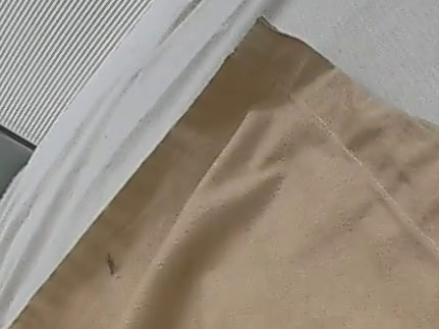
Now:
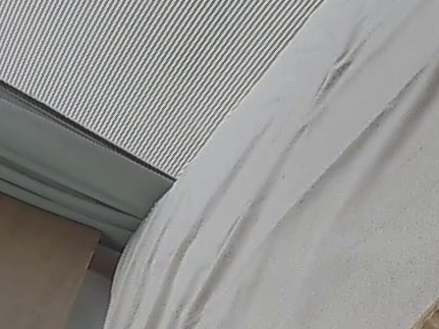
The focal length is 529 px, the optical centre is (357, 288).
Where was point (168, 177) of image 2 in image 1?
[35, 145]
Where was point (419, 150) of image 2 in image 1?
hidden
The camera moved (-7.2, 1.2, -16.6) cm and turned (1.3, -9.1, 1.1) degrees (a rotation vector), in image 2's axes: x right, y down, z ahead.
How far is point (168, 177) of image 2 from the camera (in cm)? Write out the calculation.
In image 1: (35, 145)
Lens distortion: too large to triangulate
Estimated depth ≈ 141.1 cm
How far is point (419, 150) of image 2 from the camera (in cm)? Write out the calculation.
In image 1: hidden, so can't triangulate
Estimated depth ≈ 45.1 cm
